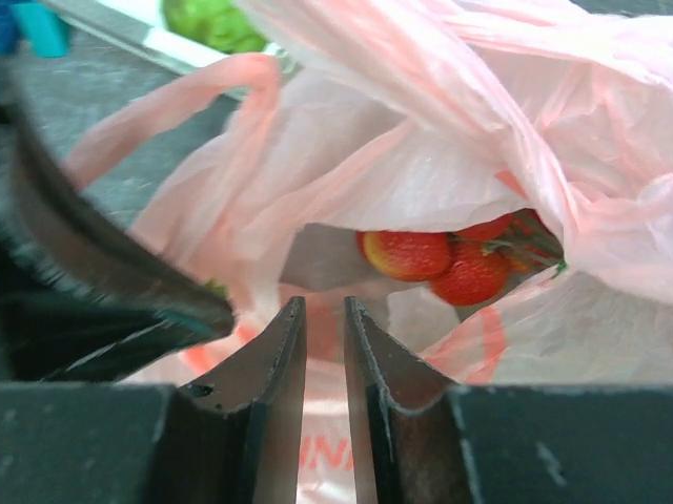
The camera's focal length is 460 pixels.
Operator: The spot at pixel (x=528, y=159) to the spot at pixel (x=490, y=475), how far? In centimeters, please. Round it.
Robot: The distance of the spot at pixel (x=528, y=159) from the spot at pixel (x=490, y=475) is about 9 centimeters.
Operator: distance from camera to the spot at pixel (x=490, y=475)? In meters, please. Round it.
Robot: The distance between the lens and the spot at pixel (x=490, y=475) is 0.03 meters.
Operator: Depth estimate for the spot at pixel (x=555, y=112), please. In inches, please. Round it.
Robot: In this image, the depth of the spot at pixel (x=555, y=112) is roughly 5 inches.
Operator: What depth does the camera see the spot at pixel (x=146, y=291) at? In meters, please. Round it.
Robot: The spot at pixel (x=146, y=291) lies at roughly 0.14 meters from the camera.
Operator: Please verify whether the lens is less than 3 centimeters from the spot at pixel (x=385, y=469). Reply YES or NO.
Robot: NO
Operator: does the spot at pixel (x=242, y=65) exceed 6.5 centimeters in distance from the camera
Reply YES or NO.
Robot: YES
